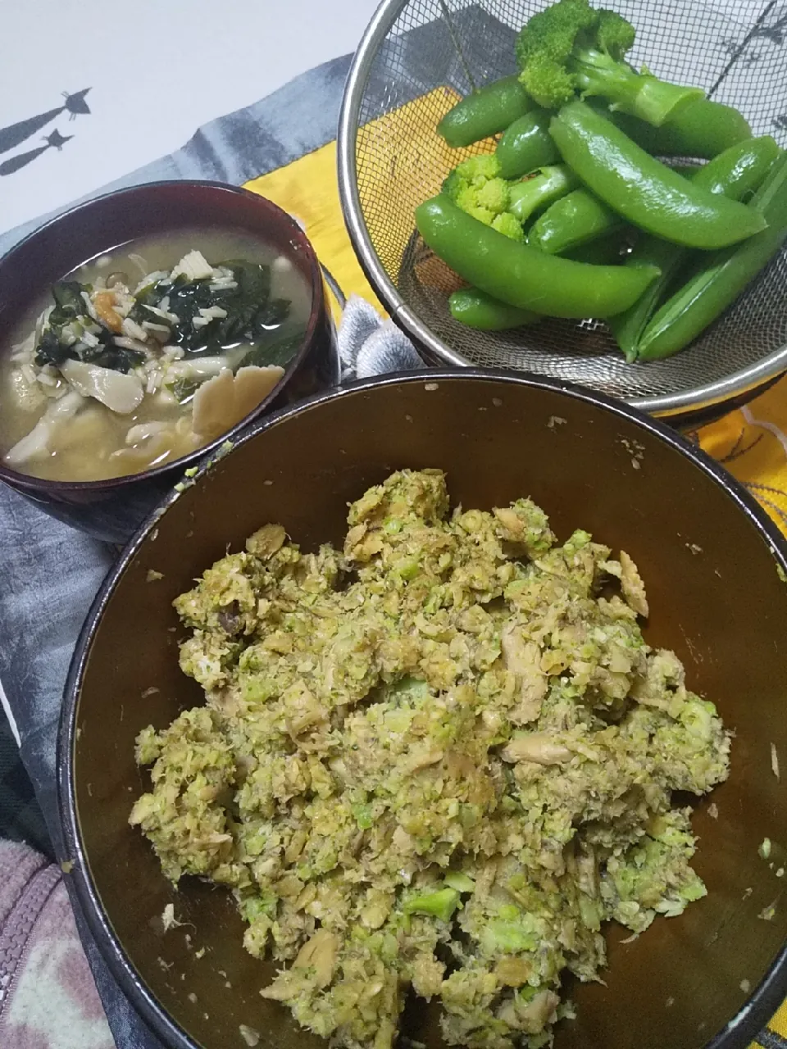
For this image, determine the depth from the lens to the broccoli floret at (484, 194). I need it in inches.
12.7 in

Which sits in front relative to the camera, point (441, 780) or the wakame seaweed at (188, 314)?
point (441, 780)

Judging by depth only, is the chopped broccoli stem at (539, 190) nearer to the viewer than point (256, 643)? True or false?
false

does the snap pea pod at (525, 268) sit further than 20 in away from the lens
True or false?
false

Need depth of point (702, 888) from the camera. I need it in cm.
23.3 cm

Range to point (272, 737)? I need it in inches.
9.7 in

